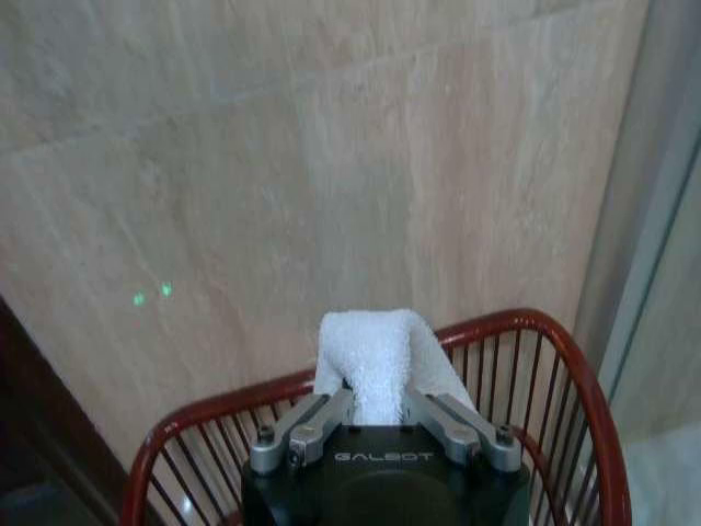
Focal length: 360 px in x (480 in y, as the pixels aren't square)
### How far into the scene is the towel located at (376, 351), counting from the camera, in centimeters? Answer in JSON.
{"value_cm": 20.3}

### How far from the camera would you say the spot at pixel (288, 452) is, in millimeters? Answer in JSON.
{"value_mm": 146}

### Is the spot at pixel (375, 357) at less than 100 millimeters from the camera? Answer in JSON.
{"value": false}

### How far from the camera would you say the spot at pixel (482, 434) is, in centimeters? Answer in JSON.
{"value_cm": 14.4}

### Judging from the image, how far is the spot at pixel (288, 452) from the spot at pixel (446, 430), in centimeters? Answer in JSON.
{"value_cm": 6.7}

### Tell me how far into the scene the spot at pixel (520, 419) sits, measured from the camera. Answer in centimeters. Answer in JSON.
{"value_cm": 43.8}

